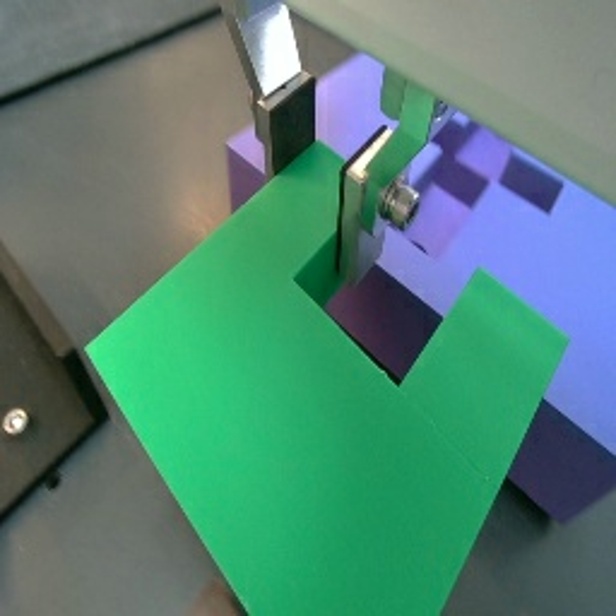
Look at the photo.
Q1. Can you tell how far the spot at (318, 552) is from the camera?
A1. approximately 3.4 inches

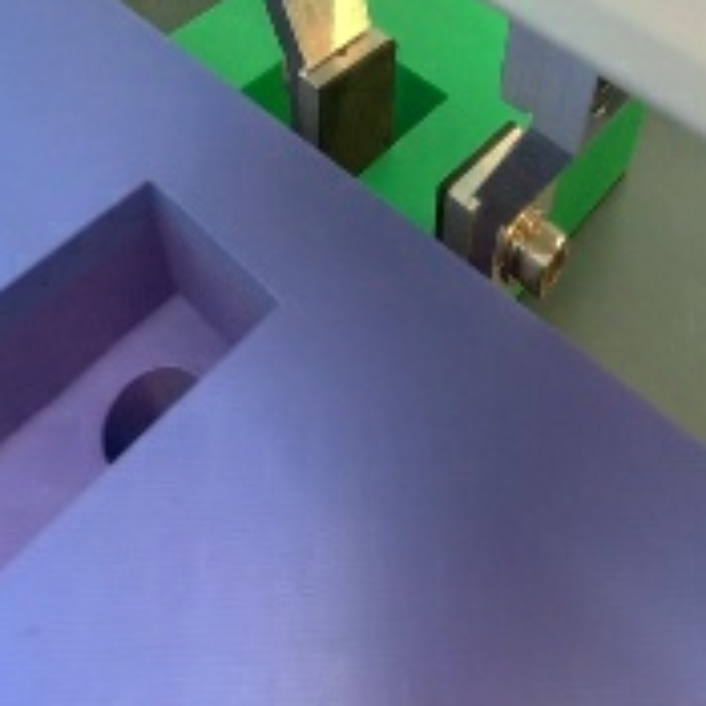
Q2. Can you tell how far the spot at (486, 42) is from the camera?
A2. approximately 7.3 inches

